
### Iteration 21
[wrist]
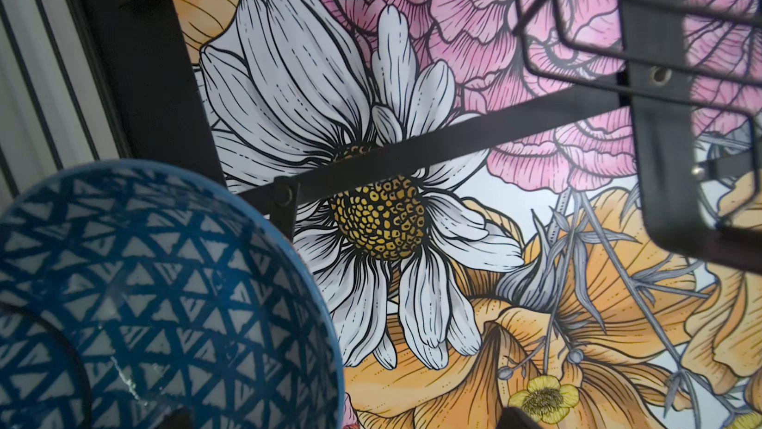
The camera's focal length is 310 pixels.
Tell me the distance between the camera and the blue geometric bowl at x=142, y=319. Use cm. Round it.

13 centimeters.


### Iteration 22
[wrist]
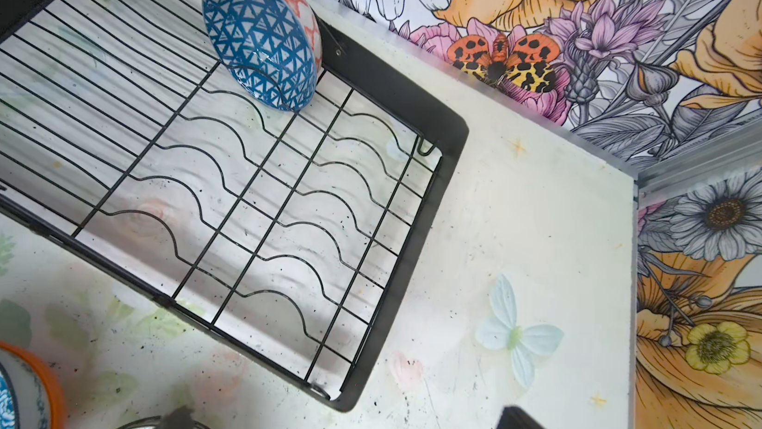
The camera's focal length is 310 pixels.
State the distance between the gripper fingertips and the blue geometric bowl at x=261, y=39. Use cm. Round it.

31 centimeters.

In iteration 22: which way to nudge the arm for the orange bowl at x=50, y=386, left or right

Left.


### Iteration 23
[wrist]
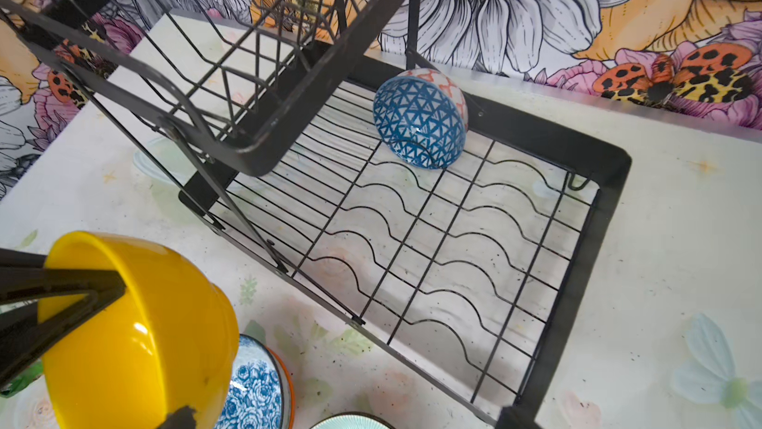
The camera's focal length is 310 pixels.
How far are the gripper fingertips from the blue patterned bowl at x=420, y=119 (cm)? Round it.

32 centimeters.

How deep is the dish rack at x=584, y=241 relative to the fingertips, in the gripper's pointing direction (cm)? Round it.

22 centimeters.

